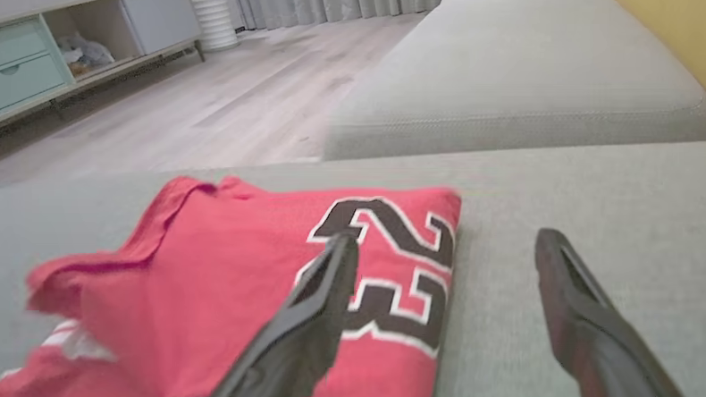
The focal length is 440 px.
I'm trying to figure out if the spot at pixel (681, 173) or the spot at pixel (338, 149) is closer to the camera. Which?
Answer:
The spot at pixel (681, 173).
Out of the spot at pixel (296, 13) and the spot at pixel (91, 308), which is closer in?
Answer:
The spot at pixel (91, 308).
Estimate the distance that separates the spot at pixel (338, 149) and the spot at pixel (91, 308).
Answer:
46.1 centimetres.
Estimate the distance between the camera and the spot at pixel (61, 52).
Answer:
237.6 centimetres.
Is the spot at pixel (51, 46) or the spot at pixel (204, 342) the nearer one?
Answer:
The spot at pixel (204, 342).
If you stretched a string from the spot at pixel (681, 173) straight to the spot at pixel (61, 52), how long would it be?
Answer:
272.5 centimetres.
